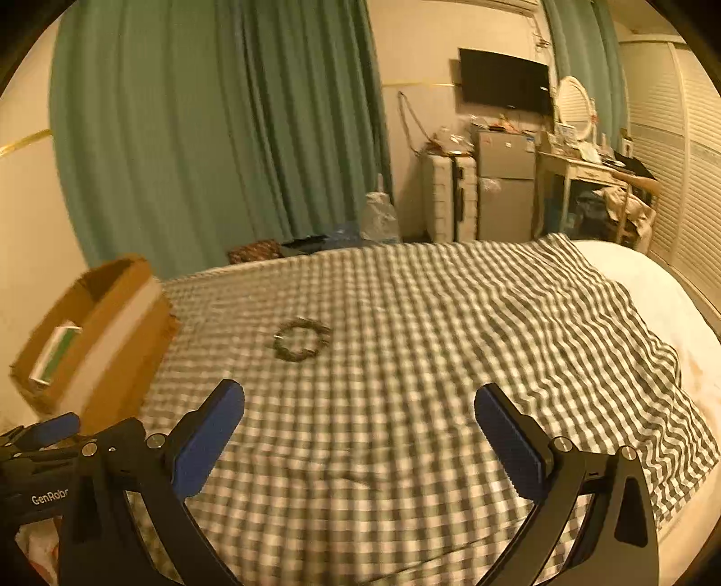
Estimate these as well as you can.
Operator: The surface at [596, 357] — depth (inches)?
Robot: About 9.4 in
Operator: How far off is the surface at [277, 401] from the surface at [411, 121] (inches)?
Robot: About 73.8 in
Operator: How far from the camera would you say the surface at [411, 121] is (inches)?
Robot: About 60.8 in
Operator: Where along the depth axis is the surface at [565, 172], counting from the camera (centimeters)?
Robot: About 123.1 cm
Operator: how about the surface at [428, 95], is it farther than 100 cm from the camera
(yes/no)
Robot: Yes
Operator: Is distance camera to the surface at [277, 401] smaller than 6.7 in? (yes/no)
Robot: No
